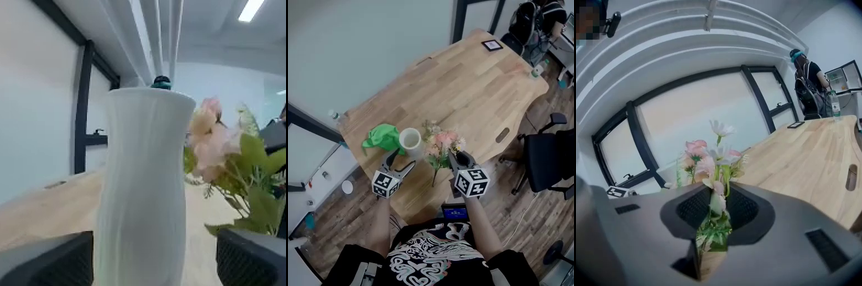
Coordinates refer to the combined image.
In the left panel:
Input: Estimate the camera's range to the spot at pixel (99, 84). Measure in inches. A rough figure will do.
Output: 74
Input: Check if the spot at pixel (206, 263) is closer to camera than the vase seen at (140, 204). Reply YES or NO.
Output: NO
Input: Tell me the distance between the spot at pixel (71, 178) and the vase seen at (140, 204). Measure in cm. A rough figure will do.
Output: 73
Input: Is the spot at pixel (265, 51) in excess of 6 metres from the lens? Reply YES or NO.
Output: NO
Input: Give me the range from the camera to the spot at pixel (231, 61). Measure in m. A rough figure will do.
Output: 3.04
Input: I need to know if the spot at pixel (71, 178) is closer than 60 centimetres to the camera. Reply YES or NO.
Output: NO
